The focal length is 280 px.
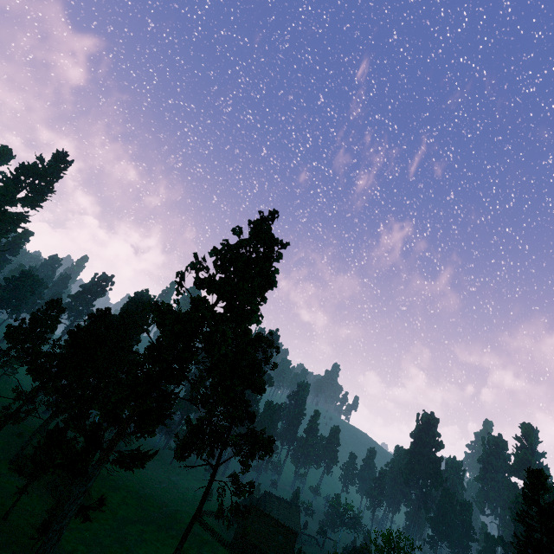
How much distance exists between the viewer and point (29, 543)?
31781 millimetres

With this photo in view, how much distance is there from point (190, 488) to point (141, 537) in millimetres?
39259

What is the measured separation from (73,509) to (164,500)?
177 feet

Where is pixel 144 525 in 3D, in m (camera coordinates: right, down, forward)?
(-23.49, 44.00, 48.97)

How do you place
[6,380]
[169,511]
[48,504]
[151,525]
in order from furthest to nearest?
[6,380]
[169,511]
[151,525]
[48,504]

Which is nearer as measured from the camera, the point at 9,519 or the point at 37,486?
the point at 9,519

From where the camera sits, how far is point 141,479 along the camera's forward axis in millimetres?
68938

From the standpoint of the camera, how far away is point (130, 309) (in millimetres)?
69375

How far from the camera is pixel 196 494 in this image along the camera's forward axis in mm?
77750

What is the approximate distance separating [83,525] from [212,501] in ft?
151

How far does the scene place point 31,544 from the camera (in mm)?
31641

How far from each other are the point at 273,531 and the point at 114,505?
35.0m

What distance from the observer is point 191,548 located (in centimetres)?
4831

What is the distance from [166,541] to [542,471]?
5627 centimetres

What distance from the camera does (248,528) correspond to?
1096 inches

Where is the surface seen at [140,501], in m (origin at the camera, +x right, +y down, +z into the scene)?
(-28.38, 46.76, 57.66)

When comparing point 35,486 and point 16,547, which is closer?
point 16,547

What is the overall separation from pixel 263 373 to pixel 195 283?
48.5 ft

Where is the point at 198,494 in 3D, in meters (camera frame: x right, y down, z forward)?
(-22.15, 61.55, 78.31)

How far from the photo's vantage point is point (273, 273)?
3669 centimetres

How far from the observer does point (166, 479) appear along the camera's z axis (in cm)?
7756

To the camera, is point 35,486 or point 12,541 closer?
point 12,541

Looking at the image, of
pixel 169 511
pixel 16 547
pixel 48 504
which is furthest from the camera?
pixel 169 511
